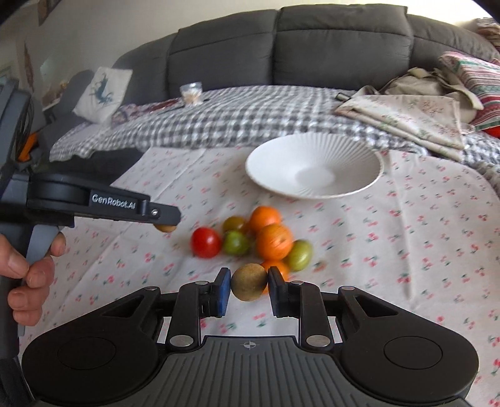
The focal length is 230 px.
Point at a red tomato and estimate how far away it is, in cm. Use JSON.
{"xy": [205, 240], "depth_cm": 26.1}
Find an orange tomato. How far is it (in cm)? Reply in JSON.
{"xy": [275, 239], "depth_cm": 22.5}
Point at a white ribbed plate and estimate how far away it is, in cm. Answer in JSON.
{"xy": [304, 166], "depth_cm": 40.1}
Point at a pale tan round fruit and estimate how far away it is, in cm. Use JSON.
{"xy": [249, 280], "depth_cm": 12.5}
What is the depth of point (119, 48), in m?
1.186
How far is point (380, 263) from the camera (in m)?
0.227
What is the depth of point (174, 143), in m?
0.569
